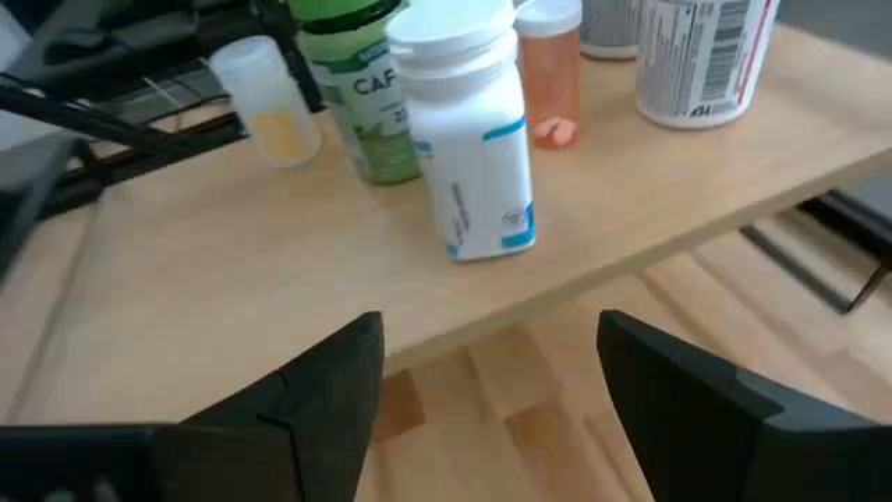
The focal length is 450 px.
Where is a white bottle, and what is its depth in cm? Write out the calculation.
Position in the image: (474, 140)
Edges: (410, 133), (525, 121)
Span in the image = √((525 − 410)² + (133 − 121)²) = 116 px
Actual span ≈ 3.6 cm
Distance = focal length × actual span / span in the image = 450 × 3.6 / 116 = 14.0 cm
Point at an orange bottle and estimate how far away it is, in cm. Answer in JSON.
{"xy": [548, 70], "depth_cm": 18.7}
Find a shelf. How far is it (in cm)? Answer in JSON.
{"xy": [166, 301], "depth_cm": 19.4}
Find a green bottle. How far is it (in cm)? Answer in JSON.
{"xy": [354, 91], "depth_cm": 18.4}
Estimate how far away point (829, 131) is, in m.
0.185
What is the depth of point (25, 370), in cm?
17.6
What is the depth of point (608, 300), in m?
0.322
